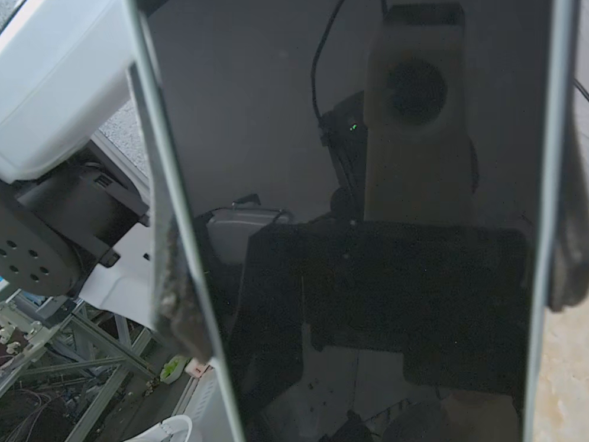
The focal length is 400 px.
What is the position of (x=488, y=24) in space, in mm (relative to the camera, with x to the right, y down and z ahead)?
(29, -28, 58)

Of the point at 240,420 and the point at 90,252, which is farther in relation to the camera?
the point at 90,252

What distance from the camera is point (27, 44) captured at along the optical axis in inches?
9.61

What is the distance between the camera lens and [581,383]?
316 mm

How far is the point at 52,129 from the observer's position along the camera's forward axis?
10.28 inches

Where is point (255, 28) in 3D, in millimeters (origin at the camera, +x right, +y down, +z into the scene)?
(-5, -28, 68)

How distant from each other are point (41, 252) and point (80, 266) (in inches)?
0.87

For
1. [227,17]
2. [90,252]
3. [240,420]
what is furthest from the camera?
[90,252]

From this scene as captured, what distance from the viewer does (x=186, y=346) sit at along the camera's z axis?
88 millimetres

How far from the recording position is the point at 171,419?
0.790m

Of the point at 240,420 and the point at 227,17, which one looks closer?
the point at 227,17

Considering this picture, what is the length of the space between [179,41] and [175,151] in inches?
0.67

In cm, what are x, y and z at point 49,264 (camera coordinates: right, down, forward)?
(-15.3, 2.8, 29.5)

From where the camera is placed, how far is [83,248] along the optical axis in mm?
300

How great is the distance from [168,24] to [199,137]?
0.017 m

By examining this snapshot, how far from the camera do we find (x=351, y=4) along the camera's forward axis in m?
0.063

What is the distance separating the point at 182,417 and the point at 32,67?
0.664 m

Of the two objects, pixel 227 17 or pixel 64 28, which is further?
pixel 64 28

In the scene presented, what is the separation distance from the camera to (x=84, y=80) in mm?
242

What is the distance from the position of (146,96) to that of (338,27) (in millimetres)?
35

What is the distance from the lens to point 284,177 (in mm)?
76

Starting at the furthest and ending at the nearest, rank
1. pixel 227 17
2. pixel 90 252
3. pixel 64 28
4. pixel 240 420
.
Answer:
pixel 90 252, pixel 64 28, pixel 240 420, pixel 227 17
